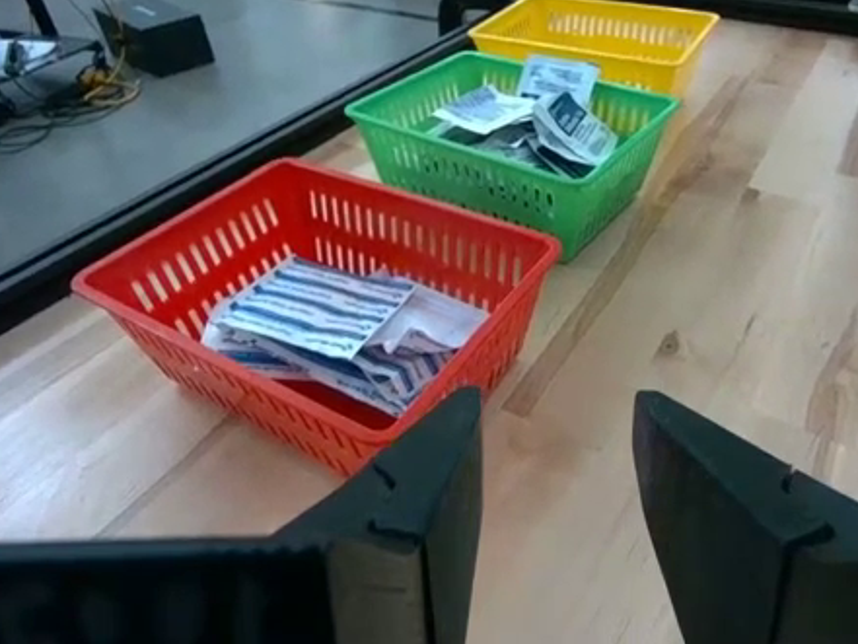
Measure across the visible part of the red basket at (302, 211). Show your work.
Real span ≈ 14.9 cm
Edge pixels: (187, 212), (495, 383)
Span in the image = √((495 − 187)² + (383 − 212)²) = 352 px
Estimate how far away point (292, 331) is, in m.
0.240
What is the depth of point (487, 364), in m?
0.240
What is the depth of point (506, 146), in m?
0.325
